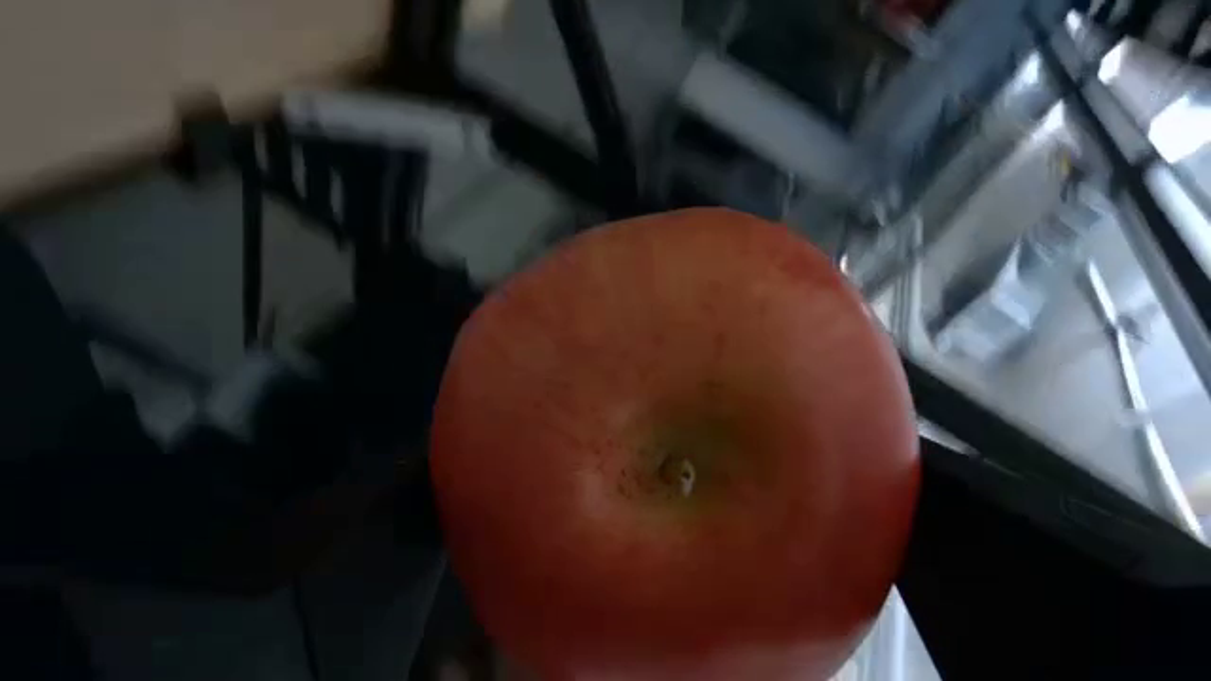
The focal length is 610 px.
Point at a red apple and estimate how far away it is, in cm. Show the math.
Position in the image: (674, 445)
Endpoints: (432, 445), (914, 445)
Span in pixels = 914 - 432 = 482 px
Physical span ≈ 6.7 cm
Depth = focal length · physical span / span in pixels = 610 · 6.7 / 482 = 8.5 cm
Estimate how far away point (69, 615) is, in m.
0.04
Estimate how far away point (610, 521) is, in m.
0.08
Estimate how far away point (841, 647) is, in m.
0.08
